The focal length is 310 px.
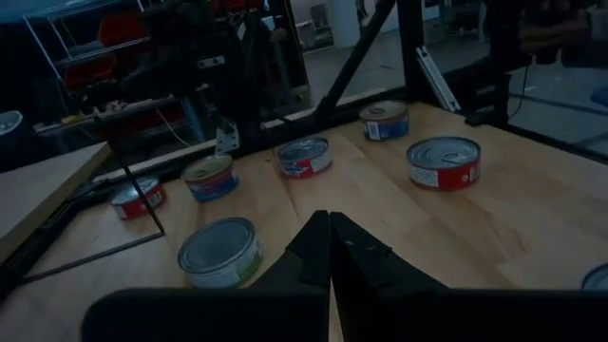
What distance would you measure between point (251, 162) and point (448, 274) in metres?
0.403

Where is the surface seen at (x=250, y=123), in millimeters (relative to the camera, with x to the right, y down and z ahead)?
(-109, -99, 604)

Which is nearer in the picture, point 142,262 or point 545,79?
point 142,262

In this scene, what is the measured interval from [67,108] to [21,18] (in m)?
1.013

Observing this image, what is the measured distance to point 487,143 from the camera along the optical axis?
17.03 inches

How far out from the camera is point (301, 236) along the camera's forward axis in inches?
3.25

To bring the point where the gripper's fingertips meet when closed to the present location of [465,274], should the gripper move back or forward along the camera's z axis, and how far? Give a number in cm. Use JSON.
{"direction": "forward", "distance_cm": 14.6}

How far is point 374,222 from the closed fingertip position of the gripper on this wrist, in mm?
244

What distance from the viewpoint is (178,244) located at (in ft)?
1.309

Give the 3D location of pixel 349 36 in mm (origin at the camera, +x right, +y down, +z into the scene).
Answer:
(664, -2122, 4743)

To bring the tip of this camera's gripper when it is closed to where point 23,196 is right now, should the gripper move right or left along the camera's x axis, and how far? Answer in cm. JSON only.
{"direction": "left", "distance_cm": 24.6}

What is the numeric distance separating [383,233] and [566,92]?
2.989 metres

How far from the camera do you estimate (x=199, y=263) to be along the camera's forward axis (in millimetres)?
305

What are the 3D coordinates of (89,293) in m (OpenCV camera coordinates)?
(-0.251, 0.139, 0.354)

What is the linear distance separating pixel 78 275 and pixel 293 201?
291mm

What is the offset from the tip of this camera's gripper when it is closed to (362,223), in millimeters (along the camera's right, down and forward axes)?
(53, 37, 236)

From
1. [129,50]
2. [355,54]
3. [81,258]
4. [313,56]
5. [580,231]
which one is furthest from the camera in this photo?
[313,56]

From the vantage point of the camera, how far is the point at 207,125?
3.115 meters

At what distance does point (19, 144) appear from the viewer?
1.199m

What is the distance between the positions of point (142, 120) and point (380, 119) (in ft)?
10.738

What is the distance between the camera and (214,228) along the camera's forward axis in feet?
1.143

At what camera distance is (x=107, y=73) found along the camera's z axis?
10.770 feet

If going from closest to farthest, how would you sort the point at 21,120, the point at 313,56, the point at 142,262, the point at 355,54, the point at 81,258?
the point at 142,262 < the point at 81,258 < the point at 355,54 < the point at 21,120 < the point at 313,56

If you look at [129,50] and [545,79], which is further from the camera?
[129,50]

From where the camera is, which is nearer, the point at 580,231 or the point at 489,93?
the point at 580,231

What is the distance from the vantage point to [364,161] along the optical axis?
18.73 inches

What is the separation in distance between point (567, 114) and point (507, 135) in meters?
2.277
